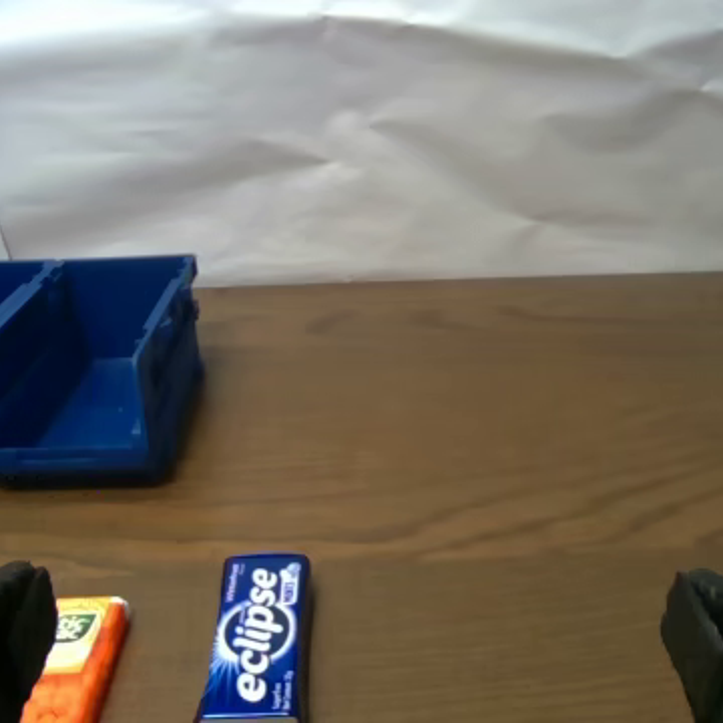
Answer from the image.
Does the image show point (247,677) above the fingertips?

no

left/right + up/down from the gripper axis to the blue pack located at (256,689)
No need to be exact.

4 centimeters left, 15 centimeters down

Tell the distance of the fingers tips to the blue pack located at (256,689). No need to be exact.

17 centimeters

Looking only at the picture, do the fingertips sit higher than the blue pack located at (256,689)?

yes

